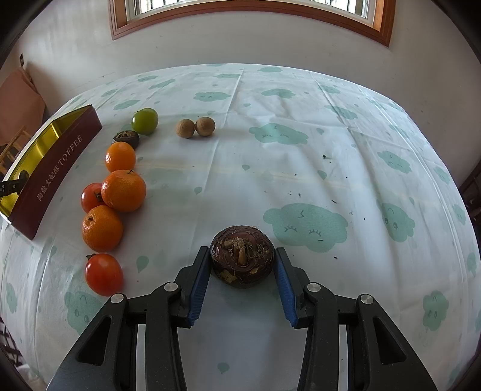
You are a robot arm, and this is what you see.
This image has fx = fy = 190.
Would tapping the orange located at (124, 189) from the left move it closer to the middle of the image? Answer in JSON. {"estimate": "yes"}
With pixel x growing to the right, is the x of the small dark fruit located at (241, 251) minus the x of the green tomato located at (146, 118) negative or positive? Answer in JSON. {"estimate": "positive"}
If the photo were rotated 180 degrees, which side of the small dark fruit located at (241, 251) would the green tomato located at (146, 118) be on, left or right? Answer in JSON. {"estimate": "right"}
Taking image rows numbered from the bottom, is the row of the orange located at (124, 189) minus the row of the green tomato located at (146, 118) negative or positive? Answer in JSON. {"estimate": "negative"}
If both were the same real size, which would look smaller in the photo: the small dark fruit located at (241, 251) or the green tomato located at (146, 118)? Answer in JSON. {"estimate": "the green tomato"}
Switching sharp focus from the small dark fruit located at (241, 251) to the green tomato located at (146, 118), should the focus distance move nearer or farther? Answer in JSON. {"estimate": "farther"}
